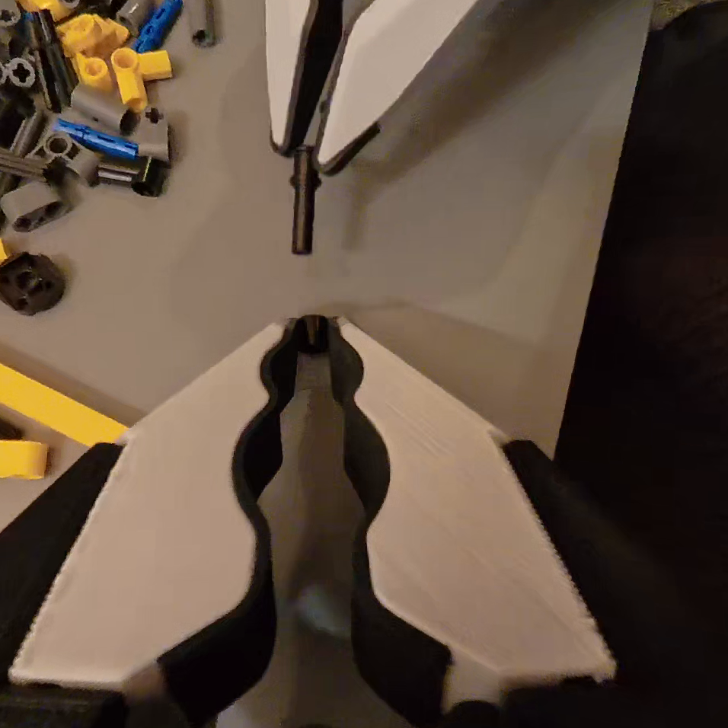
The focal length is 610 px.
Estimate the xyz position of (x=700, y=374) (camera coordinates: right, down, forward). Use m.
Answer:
(0.082, 0.003, 0.158)

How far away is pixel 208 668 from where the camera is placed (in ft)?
0.215

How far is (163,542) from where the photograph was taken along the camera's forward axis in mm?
76

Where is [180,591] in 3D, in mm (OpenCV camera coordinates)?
(-22, 27, 70)

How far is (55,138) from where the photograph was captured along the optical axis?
16.1cm

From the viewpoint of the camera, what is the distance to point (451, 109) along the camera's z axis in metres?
0.190

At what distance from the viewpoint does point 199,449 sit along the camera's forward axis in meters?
0.092

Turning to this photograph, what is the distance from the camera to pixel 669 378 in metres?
0.166

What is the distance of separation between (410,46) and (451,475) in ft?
0.284

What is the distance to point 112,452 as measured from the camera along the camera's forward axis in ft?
0.297

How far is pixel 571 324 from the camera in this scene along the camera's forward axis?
0.173 m

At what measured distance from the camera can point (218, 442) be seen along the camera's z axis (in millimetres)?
93

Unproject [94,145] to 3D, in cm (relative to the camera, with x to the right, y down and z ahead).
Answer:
(-7.5, -6.0, 16.6)
